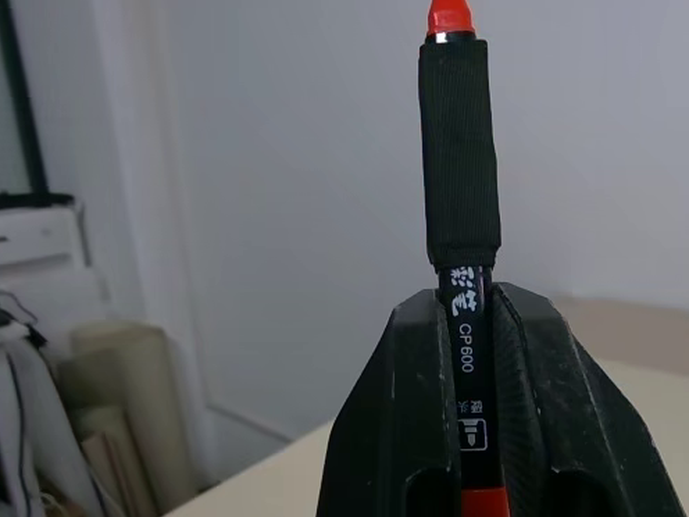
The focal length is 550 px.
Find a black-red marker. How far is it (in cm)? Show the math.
Pixel: (459, 154)
Edges: (430, 257), (495, 253)
Size in the image = √((495 − 430)² + (257 − 253)²) = 65 px
Real size ≈ 1.1 cm
Depth = focal length × real size / size in the image = 550 × 1.1 / 65 = 9.3 cm
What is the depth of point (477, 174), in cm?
9.7
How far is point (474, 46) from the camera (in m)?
0.10
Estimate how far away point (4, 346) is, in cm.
89.7
